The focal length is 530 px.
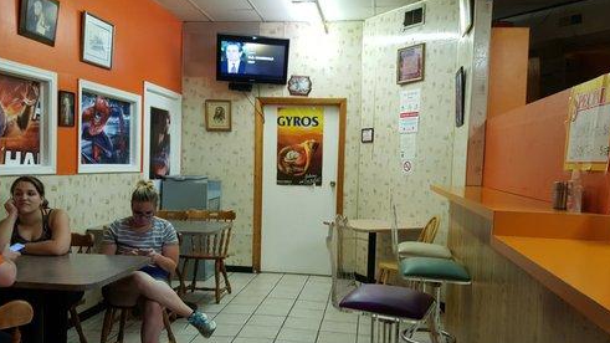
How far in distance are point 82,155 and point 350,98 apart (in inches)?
113

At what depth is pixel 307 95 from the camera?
19.0 ft

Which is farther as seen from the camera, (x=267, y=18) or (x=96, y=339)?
(x=267, y=18)

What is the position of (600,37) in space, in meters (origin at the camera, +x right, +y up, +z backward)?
(2.78, 1.25, -5.14)

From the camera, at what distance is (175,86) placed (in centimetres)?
575

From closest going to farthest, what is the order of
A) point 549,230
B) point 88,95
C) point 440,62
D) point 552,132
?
point 549,230, point 552,132, point 88,95, point 440,62

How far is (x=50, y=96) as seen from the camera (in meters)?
3.54

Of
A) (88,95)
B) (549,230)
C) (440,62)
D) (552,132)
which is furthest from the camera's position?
(440,62)

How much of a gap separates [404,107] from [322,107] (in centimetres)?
98

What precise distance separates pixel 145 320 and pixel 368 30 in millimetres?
3866

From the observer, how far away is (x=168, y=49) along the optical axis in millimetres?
5550

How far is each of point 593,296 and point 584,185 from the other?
3.56ft

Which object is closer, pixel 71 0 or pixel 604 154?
pixel 604 154

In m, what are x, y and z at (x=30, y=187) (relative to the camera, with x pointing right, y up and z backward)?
(-1.56, -0.09, -2.94)

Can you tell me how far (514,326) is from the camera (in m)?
2.09

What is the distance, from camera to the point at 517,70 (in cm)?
392

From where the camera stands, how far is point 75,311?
337 cm

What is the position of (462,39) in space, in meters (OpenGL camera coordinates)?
(1.28, 1.07, -4.38)

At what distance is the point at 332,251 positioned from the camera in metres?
2.69

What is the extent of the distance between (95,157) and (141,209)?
1.23 meters

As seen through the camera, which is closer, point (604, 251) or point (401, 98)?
point (604, 251)

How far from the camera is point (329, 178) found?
5850mm

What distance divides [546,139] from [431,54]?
9.16 ft
